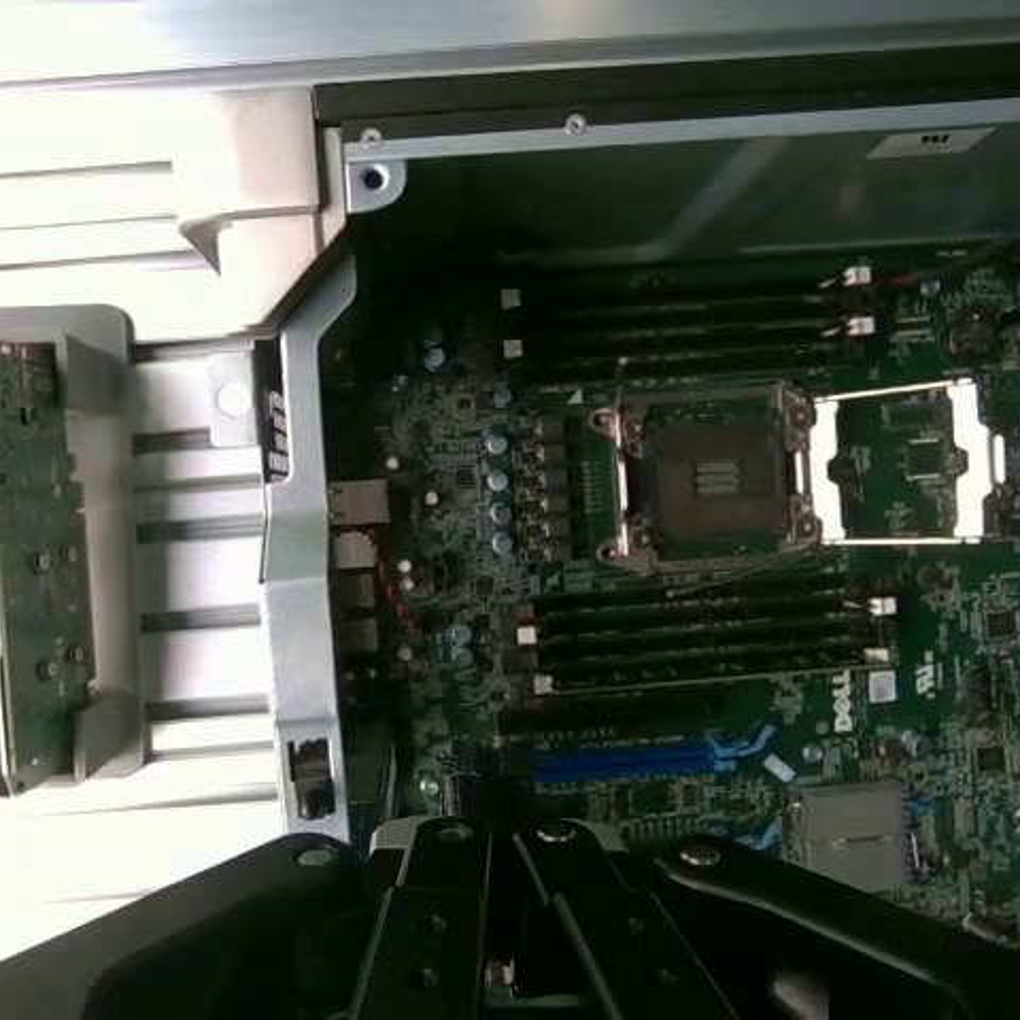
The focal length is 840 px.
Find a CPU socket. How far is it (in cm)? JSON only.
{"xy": [708, 466], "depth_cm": 35.3}
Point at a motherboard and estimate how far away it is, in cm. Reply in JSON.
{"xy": [689, 564], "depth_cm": 35.3}
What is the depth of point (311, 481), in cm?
21.8
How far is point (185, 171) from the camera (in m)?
0.205
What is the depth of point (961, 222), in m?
0.325
